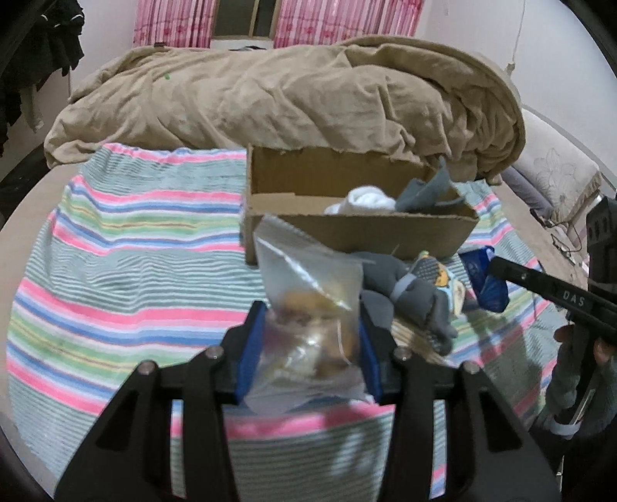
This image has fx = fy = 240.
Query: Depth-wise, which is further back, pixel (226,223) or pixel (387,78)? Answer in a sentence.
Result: Given pixel (226,223) and pixel (387,78), the farther one from the lens is pixel (387,78).
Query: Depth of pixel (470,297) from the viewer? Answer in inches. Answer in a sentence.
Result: Pixel (470,297) has a depth from the camera of 8.9 in.
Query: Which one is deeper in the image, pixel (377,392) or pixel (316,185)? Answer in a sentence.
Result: Of the pair pixel (316,185) and pixel (377,392), the one farther out is pixel (316,185).
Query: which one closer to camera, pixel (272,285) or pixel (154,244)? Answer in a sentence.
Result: When pixel (272,285) and pixel (154,244) are compared by distance to the camera, the closer is pixel (272,285).
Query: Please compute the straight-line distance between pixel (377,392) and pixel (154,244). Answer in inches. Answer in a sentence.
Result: A string stretched from pixel (377,392) to pixel (154,244) would measure 9.8 in.
